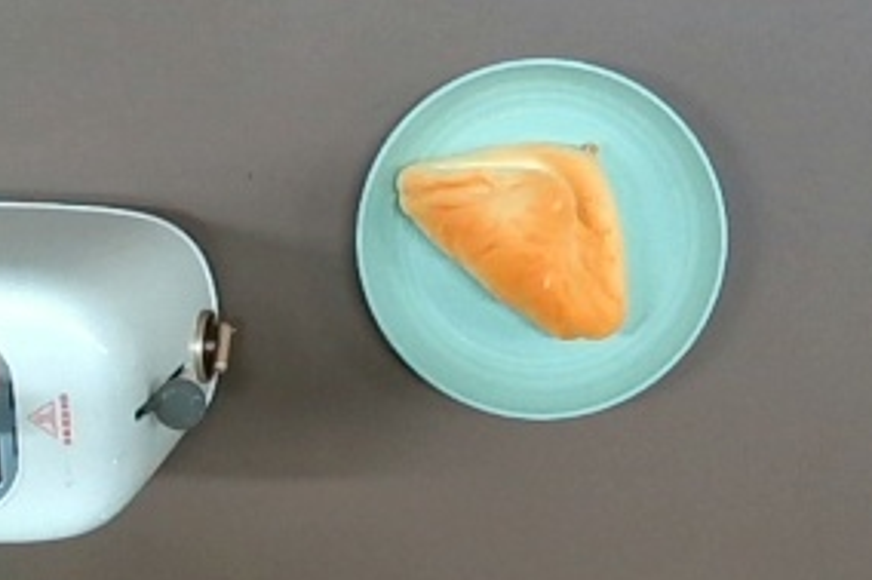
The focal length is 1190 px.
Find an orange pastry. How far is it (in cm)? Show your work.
Location: (535, 237)
Edges: (434, 242), (624, 242)
Span in the image = 624 - 434 = 190 px
Actual span ~ 10.2 cm
Depth = focal length * actual span / span in the image = 1190 * 10.2 / 190 = 63.9 cm
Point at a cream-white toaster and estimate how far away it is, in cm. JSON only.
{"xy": [78, 290], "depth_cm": 53.0}
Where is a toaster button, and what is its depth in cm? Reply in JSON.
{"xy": [176, 403], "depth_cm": 54.2}
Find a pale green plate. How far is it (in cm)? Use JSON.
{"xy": [541, 382], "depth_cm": 66.3}
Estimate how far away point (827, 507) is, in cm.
69.1
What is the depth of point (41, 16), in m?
0.645
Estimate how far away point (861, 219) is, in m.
0.653
